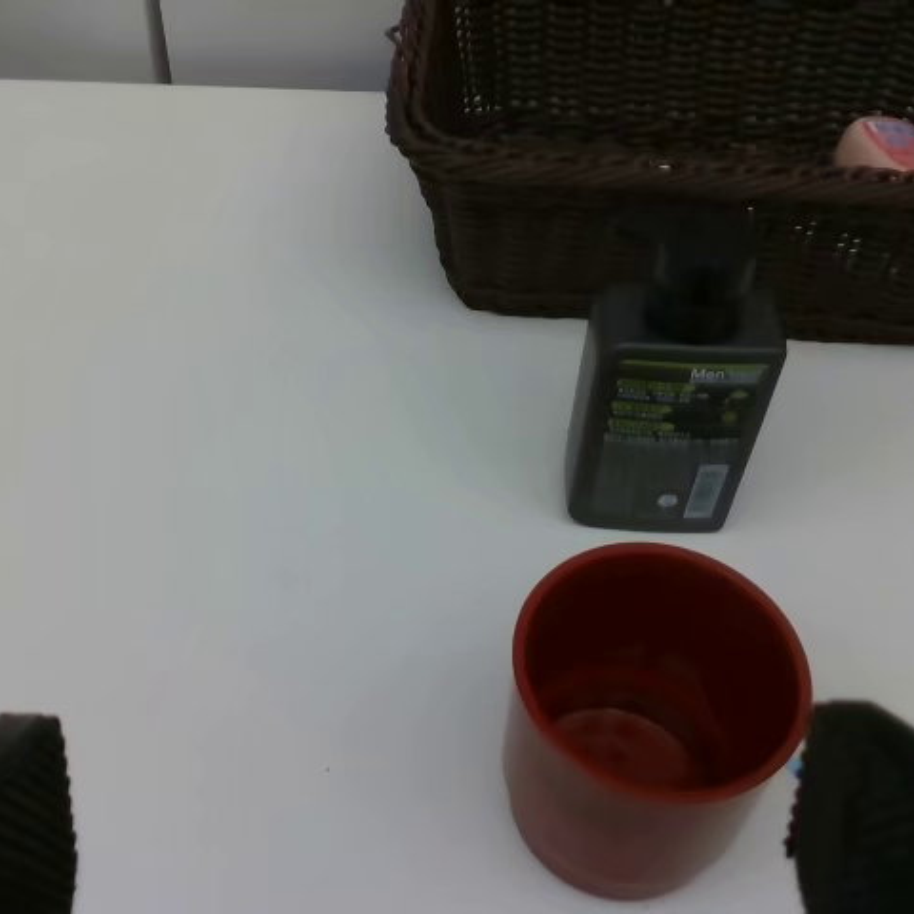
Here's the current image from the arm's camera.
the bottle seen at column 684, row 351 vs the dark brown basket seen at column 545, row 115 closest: The bottle.
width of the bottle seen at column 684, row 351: 6.6 cm.
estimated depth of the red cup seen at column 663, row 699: 40.4 cm.
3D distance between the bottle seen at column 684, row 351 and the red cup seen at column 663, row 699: 12.1 cm.
